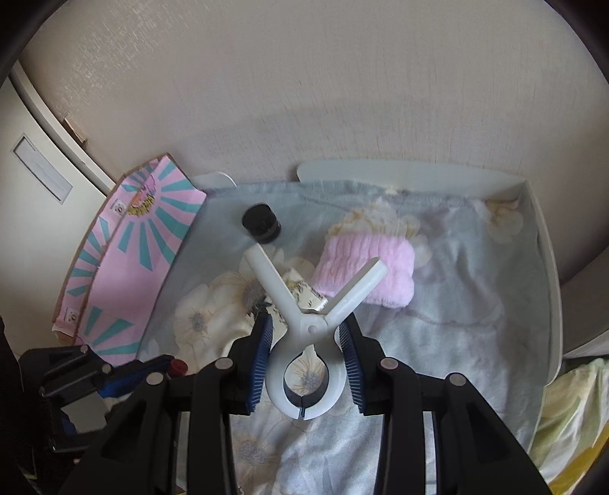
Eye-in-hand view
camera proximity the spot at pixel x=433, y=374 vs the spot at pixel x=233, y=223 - the spot at pixel x=433, y=374
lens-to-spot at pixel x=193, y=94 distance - 0.19 m
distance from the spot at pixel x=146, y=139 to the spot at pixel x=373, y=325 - 0.39 m
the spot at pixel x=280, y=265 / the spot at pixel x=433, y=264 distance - 0.15 m
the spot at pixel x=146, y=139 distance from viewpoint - 0.26 m
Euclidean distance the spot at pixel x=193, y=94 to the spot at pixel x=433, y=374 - 0.35 m
